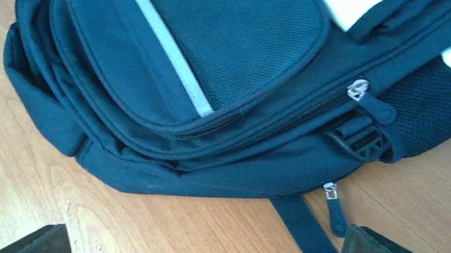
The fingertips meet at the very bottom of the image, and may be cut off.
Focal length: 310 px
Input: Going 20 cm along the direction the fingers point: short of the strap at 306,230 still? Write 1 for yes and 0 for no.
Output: 0
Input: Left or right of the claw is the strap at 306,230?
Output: right
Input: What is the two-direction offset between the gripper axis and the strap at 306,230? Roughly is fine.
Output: right by 8 cm / down by 10 cm
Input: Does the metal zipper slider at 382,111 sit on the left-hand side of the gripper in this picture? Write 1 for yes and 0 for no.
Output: 0
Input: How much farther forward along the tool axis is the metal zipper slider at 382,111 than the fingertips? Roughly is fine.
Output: approx. 13 cm
